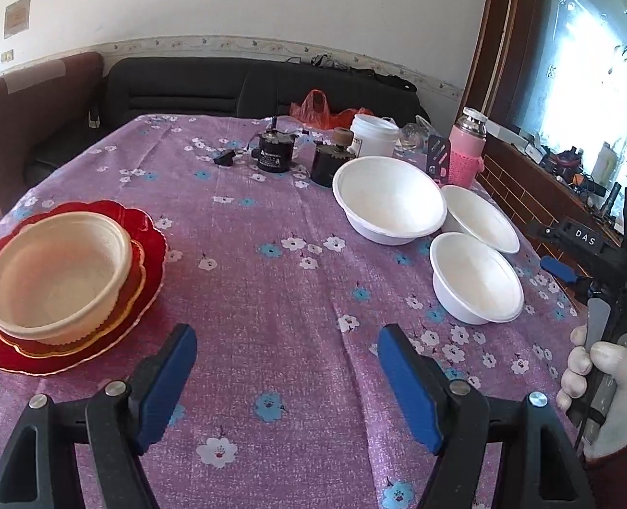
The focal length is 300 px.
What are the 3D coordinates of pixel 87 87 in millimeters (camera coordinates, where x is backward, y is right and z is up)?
(-1084, -1247, 946)

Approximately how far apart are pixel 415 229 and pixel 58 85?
1.652 m

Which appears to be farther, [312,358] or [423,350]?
[423,350]

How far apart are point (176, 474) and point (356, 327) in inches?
7.47

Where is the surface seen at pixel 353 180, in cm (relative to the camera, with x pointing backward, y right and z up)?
(-39.0, 5.5, 10.0)

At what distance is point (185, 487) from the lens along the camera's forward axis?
127 millimetres

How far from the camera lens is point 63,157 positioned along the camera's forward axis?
88.1 centimetres

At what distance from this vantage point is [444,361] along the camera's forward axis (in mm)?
247

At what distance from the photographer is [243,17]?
122.3cm

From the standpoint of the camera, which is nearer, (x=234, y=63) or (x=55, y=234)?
(x=55, y=234)

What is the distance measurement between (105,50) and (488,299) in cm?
214.7

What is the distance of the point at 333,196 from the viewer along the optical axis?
1.422 feet

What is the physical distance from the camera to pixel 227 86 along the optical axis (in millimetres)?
1269

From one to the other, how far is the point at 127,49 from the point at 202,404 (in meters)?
1.970

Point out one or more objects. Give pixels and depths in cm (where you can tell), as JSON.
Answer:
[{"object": "red scalloped plate", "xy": [0, 347]}, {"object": "orange plate", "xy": [130, 304], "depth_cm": 18.8}, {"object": "white tub", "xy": [372, 134], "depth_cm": 45.0}, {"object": "orange bag", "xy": [317, 110], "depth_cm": 109.2}, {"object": "sofa", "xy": [216, 88], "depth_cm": 126.2}, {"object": "cream bowl", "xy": [58, 280], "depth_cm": 20.1}]

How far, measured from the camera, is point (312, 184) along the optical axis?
0.458m

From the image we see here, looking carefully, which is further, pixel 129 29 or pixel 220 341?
pixel 129 29

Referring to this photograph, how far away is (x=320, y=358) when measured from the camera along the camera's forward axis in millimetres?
230
